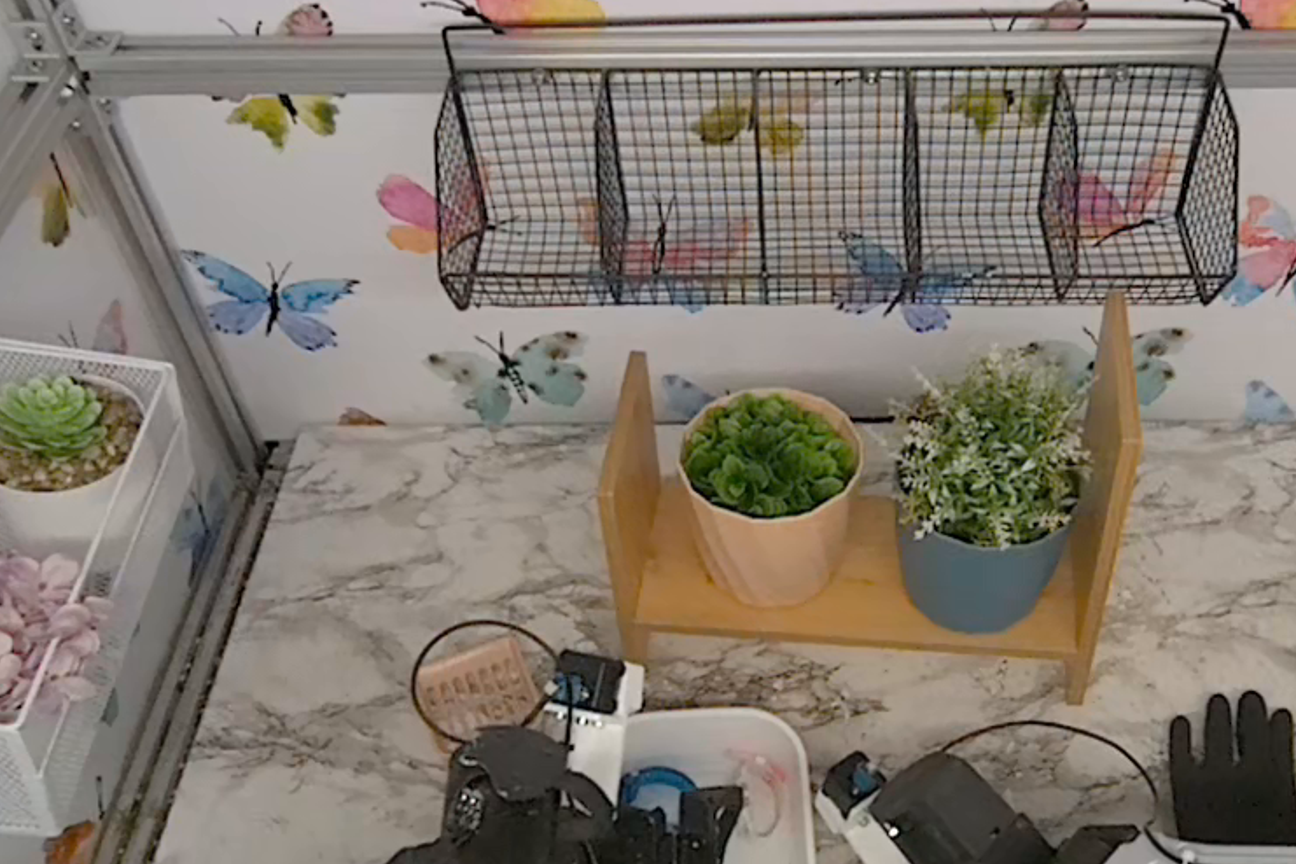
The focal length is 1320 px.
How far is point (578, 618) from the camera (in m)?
1.112
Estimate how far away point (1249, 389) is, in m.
1.247
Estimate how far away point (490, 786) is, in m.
0.621
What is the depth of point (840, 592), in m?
1.032
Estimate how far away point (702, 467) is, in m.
0.960
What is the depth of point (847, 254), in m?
1.128
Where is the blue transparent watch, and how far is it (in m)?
(646, 787), 0.992 m
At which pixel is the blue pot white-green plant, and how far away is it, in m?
(994, 445), 0.895 m
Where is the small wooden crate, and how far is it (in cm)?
(494, 686), 105.8 cm
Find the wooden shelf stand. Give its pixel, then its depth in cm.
(658, 599), 102.4 cm
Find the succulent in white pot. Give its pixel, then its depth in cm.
(51, 448), 72.2 cm
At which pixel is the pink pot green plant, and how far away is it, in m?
(768, 474), 0.946 m
